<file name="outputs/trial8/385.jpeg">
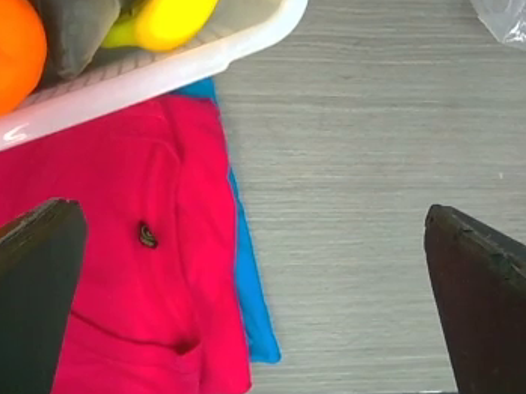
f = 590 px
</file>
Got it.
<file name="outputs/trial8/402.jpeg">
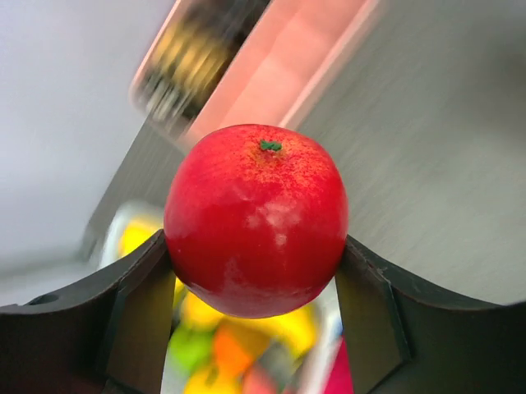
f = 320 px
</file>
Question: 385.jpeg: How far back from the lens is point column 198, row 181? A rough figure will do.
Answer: 40 cm

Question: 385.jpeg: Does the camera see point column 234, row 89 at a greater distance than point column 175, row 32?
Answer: yep

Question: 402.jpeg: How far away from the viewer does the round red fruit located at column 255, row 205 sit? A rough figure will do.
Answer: 10 cm

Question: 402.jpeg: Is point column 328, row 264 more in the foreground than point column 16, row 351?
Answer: nope

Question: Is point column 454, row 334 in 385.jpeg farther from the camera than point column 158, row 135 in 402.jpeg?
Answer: nope

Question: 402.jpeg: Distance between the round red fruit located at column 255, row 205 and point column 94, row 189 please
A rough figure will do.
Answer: 59 cm

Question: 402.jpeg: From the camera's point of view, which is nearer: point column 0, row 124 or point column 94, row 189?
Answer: point column 0, row 124

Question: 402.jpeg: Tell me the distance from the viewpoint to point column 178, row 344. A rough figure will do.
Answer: 46 cm

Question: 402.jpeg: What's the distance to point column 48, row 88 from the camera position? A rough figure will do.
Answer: 41 cm

